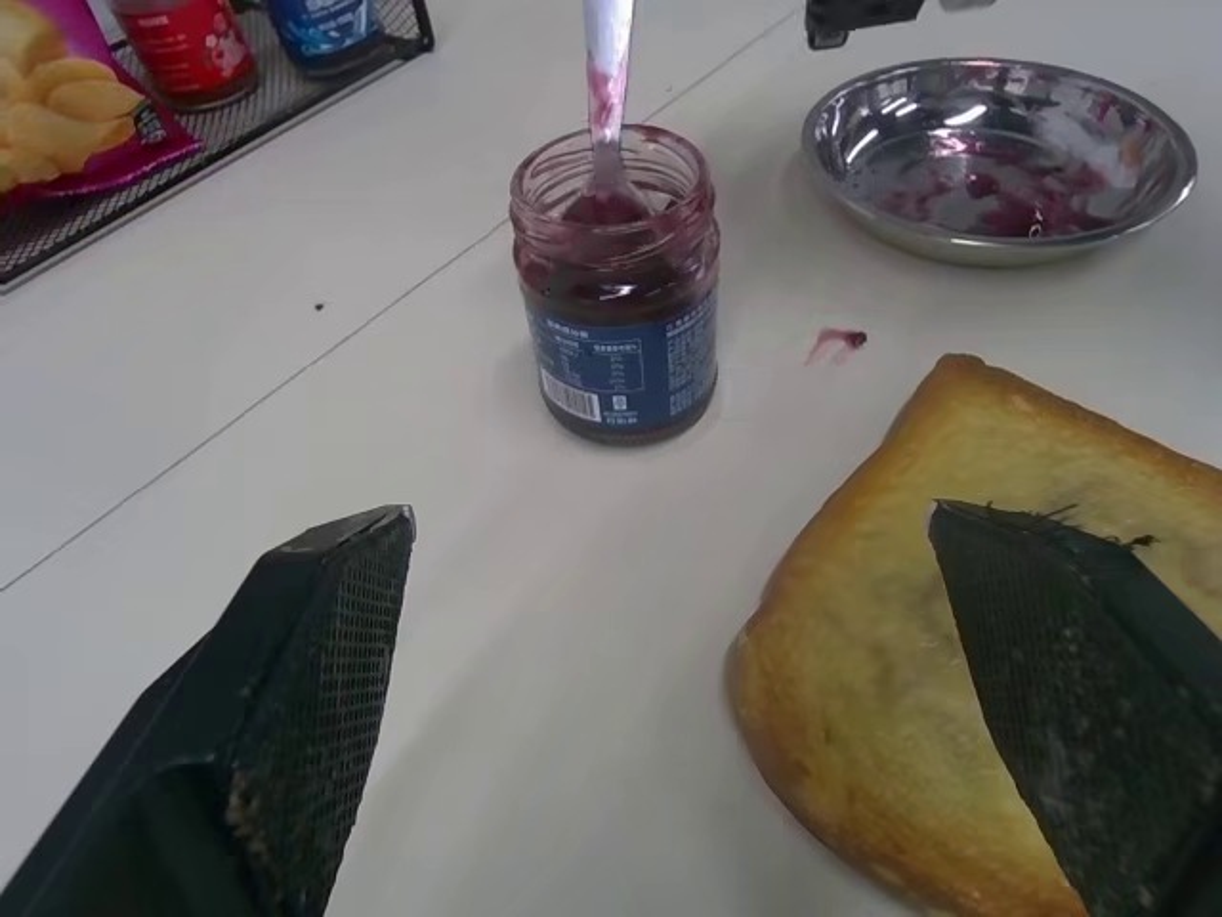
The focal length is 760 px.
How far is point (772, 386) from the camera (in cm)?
25.2
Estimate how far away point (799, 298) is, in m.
0.28
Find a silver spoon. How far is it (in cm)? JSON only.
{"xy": [606, 85], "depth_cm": 18.8}
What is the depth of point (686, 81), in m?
0.40
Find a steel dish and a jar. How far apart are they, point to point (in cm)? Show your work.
Steel dish: pixel (1001, 153), depth ≈ 32.1 cm
Jar: pixel (619, 304), depth ≈ 19.8 cm
Gap in the image plane ≈ 19.1 cm
Depth gap = 32.1 − 19.8 = 12.3 cm
Straight-line distance = √(gap in the image plane² + depth gap²) = √(19.1² + 12.3²) = 22.7 cm
